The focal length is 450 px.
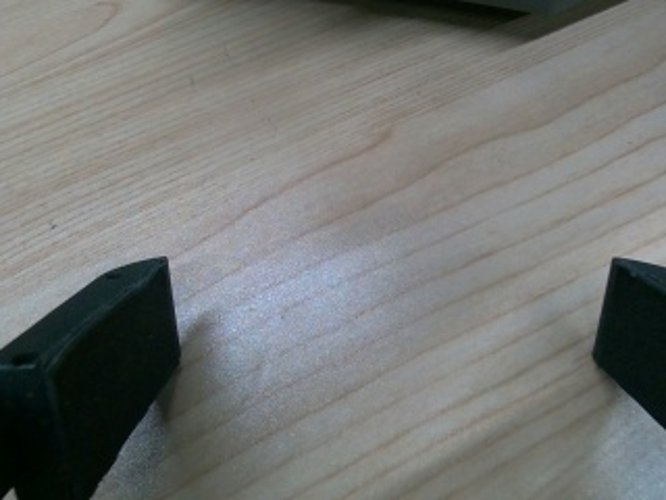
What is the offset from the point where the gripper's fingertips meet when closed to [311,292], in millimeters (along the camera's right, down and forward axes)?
(-18, 5, 20)

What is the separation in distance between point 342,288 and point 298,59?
98mm

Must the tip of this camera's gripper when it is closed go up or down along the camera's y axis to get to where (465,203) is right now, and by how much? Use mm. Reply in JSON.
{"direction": "up", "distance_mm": 23}

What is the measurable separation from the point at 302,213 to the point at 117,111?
83 millimetres

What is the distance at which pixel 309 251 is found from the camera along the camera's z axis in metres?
0.140

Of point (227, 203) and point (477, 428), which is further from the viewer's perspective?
point (227, 203)

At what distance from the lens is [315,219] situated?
5.69 inches

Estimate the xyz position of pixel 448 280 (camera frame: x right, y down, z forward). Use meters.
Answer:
(0.034, 0.009, 0.134)

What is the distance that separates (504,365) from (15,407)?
0.358ft

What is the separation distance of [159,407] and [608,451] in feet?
0.381

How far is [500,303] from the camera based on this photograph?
0.130m

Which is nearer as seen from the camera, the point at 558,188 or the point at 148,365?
the point at 148,365

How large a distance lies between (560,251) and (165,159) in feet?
0.437

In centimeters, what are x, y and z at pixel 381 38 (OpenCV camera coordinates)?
(2.0, -8.5, 18.2)

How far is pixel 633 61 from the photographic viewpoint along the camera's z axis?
17.3cm

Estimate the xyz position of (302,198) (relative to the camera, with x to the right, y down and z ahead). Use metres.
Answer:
(-0.010, -0.017, 0.148)

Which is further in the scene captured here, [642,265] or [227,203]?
[227,203]

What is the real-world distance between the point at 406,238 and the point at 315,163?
0.135ft

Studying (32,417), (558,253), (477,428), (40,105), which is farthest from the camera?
(40,105)

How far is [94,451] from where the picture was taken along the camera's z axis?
0.233 feet

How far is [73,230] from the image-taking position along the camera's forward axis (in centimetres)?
14.5

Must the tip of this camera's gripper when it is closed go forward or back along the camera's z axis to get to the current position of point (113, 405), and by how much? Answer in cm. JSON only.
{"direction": "back", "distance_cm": 3.8}

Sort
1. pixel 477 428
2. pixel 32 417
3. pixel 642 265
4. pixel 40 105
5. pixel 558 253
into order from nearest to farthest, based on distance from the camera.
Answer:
pixel 32 417
pixel 642 265
pixel 477 428
pixel 558 253
pixel 40 105

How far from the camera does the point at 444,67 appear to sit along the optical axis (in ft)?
0.569

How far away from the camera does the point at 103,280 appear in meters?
0.087

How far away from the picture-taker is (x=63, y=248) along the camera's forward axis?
0.142 metres

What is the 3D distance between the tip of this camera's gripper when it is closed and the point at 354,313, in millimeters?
21
